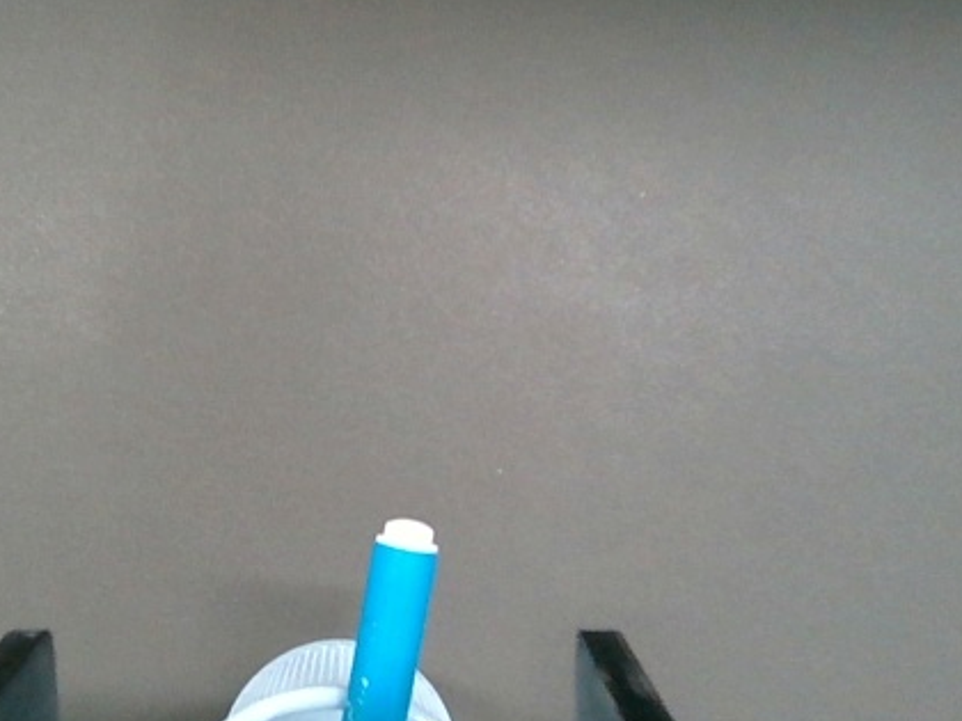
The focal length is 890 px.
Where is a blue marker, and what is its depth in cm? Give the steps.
Location: (404, 557)
Endpoints: (346, 704), (405, 715)
Apparent span = √((405 − 346)² + (715 − 704)²) = 60 px
Physical span ≈ 1.3 cm
Distance = focal length × physical span / apparent span = 890 × 1.3 / 60 = 19.3 cm
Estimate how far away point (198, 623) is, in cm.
31.2
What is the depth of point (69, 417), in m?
0.323
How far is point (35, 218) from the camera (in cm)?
33.4
